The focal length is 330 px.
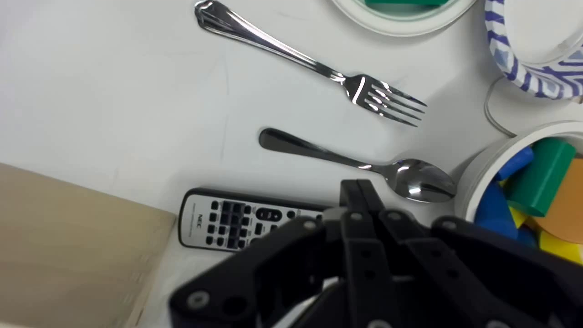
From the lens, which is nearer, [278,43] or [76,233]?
[76,233]

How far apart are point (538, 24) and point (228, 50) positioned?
244mm

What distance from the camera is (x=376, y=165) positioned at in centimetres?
29.0

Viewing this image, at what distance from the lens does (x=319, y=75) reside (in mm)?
263

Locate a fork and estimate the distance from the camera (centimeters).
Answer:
(291, 53), 25.5 centimeters

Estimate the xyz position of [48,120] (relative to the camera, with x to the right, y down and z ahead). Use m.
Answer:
(-0.181, -0.033, 0.246)

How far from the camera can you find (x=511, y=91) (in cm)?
28.6

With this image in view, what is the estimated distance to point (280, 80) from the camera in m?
0.260

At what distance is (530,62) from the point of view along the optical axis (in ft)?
0.888

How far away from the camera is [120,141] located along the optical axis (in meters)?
0.257

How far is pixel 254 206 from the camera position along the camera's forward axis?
0.261 metres

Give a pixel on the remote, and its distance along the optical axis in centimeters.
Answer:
[214,223], 26.1 centimeters

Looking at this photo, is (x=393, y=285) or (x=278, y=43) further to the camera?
(x=278, y=43)

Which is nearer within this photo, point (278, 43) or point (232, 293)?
point (232, 293)

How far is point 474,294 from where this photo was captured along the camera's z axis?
0.079 meters

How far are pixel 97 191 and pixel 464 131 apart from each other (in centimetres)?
31.0

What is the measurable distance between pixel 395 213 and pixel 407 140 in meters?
0.176

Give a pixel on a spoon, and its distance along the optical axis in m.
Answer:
(314, 151), 0.278 m

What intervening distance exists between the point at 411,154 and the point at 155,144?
8.43 inches

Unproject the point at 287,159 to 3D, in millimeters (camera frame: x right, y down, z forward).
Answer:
(-6, -5, 280)
